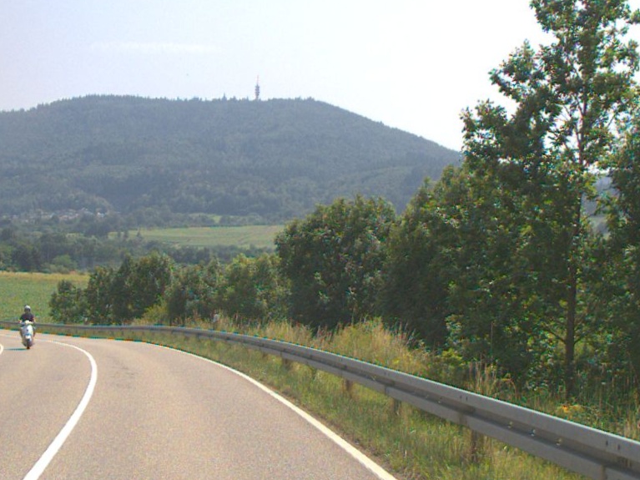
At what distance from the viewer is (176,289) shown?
258ft

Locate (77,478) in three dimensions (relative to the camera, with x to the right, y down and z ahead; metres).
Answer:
(-2.11, 1.98, 11.53)

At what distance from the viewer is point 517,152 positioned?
20.1 meters

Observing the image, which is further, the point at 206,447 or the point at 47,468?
the point at 206,447

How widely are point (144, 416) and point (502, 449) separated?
275 inches

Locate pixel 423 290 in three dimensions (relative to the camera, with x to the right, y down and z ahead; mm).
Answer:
(2497, 1169, 32916)

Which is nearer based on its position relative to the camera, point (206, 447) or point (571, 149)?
point (206, 447)

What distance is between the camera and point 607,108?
20.7 m

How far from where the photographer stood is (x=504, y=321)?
19.9 metres

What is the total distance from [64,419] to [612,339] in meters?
8.47

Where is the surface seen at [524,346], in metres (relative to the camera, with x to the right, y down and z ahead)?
(2.92, 1.45, 19.53)

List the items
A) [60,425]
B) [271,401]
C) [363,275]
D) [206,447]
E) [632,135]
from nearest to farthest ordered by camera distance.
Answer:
[206,447] < [60,425] < [632,135] < [271,401] < [363,275]

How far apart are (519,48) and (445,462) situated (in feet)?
37.0

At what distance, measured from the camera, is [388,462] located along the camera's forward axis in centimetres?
1264

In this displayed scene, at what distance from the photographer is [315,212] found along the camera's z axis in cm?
4905

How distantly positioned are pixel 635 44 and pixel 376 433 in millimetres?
9056

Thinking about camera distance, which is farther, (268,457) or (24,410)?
(24,410)

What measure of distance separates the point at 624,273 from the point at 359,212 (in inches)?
1154

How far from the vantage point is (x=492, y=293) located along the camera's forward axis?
20.5 meters

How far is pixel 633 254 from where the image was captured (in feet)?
63.8

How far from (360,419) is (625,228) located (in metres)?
4.97

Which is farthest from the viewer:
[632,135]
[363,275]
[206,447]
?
[363,275]

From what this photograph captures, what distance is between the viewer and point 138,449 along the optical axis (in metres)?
14.1
